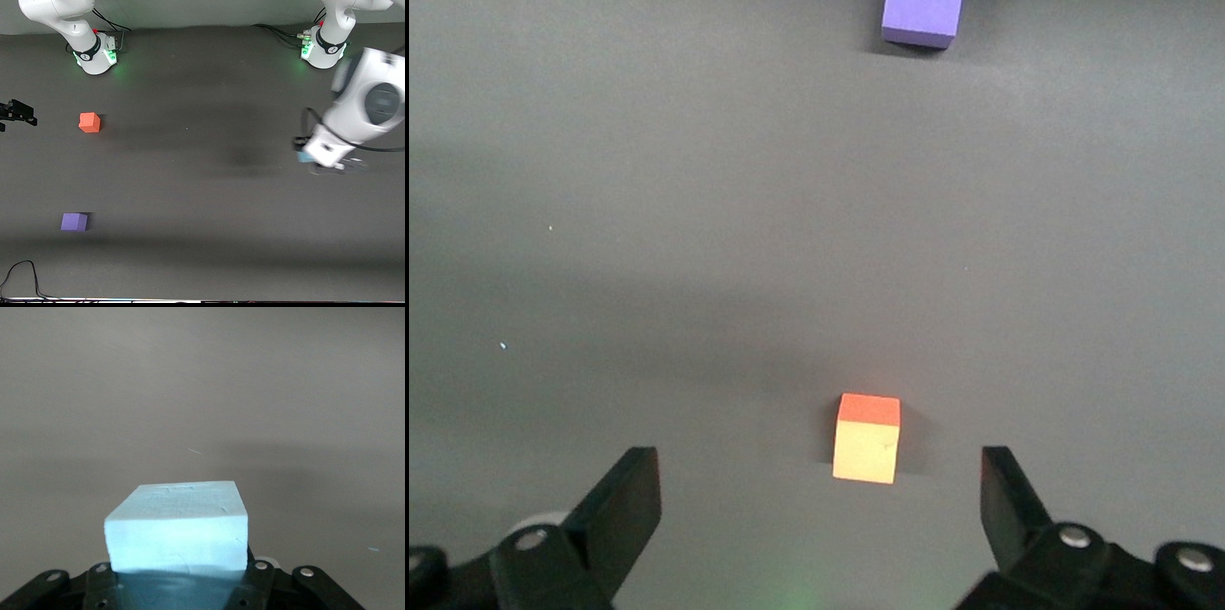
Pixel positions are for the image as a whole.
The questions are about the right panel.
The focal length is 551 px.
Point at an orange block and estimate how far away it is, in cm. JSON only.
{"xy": [869, 437], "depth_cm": 53.0}
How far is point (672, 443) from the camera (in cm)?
60.8
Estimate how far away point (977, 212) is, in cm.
52.9
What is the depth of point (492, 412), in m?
0.618
